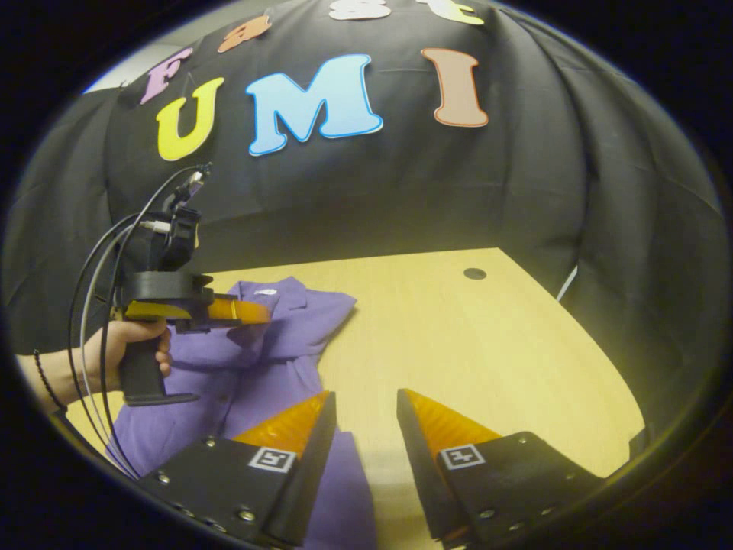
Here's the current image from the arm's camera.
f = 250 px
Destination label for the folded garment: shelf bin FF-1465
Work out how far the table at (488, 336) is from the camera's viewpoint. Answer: 0.339 m
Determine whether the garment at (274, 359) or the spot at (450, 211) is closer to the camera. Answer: The garment at (274, 359)
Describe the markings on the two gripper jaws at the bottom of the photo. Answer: Each jaw has a small black-and-white square marker on it.
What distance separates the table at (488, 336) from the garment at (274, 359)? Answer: 0.332 m
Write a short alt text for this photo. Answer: A hand holds a black gripper with orange fingers over a purple garment on a table, with colourful letters on a black backdrop behind.
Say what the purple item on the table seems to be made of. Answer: It seems to be made of soft fabric.
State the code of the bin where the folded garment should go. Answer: The folded garment should go in bin FF-1465.
